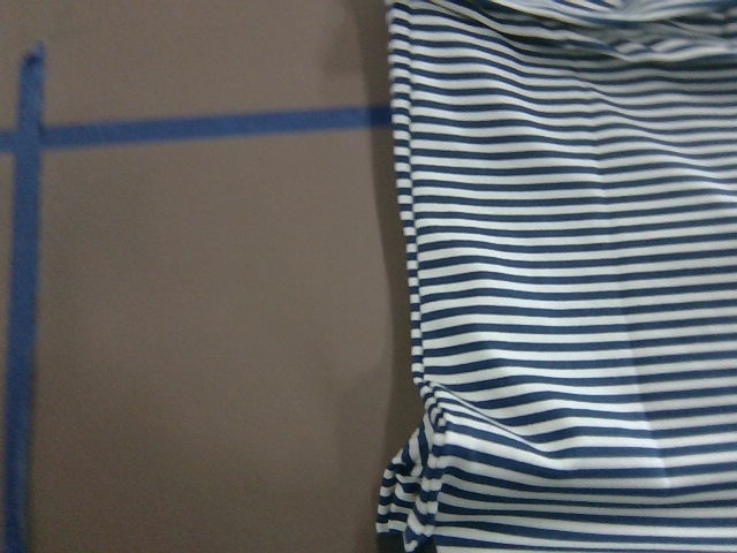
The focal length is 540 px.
**Question:** At what distance from the camera does pixel <260, 468> appear? Roughly is fine. Reply in plain English.
**Answer:** Pixel <260, 468> lies at roughly 19 cm from the camera.

**Question:** Distance from camera to pixel <692, 145> minus distance to pixel <281, 275>: what is it? Roughly is fine. Reply in plain English.
**Answer:** Along the depth axis, pixel <692, 145> lies beyond pixel <281, 275> by 3 cm.

**Question:** So how far away from us is pixel <386, 188> in this picture? Roughly is fine. Reply in plain English.
**Answer:** From where the picture was taken, pixel <386, 188> is about 22 cm away.

**Question:** Is it more than 10 cm from the camera to pixel <631, 217>? (Y/N)
**Answer:** Y.

**Question:** I'm wondering how far pixel <281, 275> is from pixel <386, 188>. Roughly is fine. Reply in plain English.
**Answer:** In the real scene, pixel <386, 188> and pixel <281, 275> are separated by 6 cm, point to point.

**Question:** Taking 10 cm as the threshold, is pixel <210, 163> beyond it from the camera? (Y/N)
**Answer:** Y.

**Question:** Let me know the depth of pixel <143, 128>. Roughly is fine. Reply in plain English.
**Answer:** Looking through the camera, pixel <143, 128> is about 23 cm away.

**Question:** distance between pixel <692, 145> and pixel <631, 217>? Roughly is fine. Reply in plain English.
**Answer:** distance from pixel <692, 145> to pixel <631, 217> is roughly 5 cm

